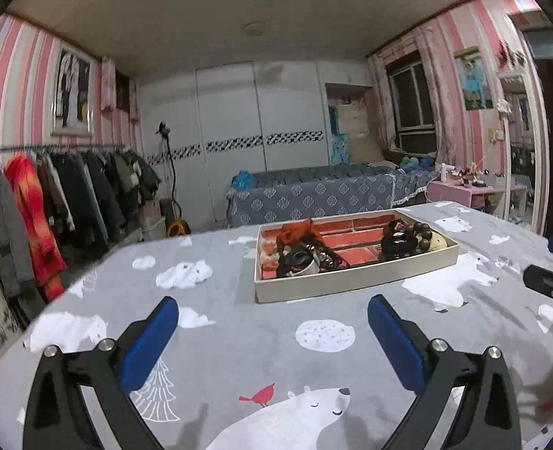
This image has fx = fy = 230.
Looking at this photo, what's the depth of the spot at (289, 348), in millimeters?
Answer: 209 millimeters
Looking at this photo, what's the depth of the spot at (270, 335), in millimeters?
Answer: 231 millimeters
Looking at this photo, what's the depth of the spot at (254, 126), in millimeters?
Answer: 3294 millimeters
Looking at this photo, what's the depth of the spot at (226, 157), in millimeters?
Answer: 3367 millimeters
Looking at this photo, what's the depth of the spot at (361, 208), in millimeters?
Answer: 1678 millimeters
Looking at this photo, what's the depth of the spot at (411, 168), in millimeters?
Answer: 2118 millimeters
